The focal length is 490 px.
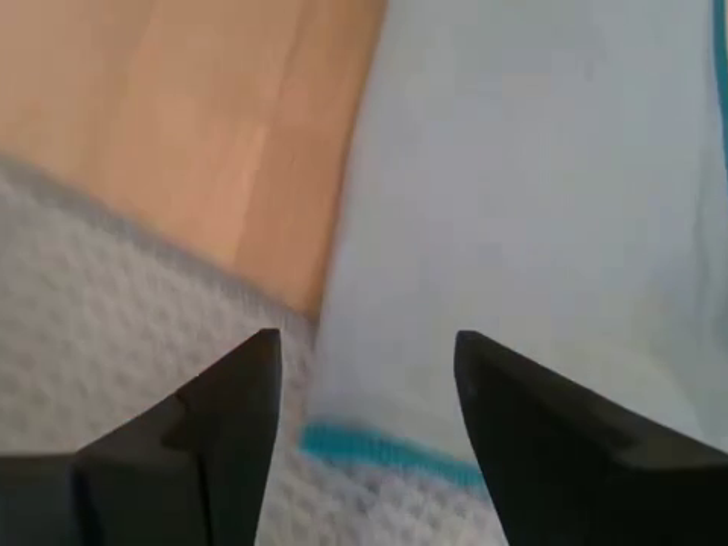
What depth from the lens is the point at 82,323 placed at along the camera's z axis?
4.82 inches

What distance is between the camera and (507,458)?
8.2 centimetres

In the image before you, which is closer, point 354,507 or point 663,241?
point 354,507

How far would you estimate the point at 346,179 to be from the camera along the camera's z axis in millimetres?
167

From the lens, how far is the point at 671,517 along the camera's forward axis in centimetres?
4.8

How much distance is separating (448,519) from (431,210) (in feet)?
0.324

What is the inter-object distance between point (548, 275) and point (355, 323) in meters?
0.080

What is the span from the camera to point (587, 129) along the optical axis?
215mm

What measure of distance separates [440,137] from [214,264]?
9.7 centimetres

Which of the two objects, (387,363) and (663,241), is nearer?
(387,363)

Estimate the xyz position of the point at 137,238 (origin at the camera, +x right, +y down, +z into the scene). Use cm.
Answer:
(-6.4, -1.0, 13.5)

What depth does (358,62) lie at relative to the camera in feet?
0.591

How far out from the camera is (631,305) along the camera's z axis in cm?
20.0

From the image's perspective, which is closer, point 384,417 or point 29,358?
point 29,358

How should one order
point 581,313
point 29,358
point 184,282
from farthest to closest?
1. point 581,313
2. point 184,282
3. point 29,358

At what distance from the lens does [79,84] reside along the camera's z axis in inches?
5.61

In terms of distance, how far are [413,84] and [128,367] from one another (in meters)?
0.140

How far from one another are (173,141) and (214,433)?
0.372 ft

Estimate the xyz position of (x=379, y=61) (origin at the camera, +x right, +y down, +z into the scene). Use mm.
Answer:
(6, -79, 184)

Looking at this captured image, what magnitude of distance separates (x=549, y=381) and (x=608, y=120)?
182 mm

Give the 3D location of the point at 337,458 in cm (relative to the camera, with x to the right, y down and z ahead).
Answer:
(-0.8, 5.1, 13.6)

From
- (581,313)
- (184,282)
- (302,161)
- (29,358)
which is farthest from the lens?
(581,313)

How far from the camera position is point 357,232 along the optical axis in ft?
0.537
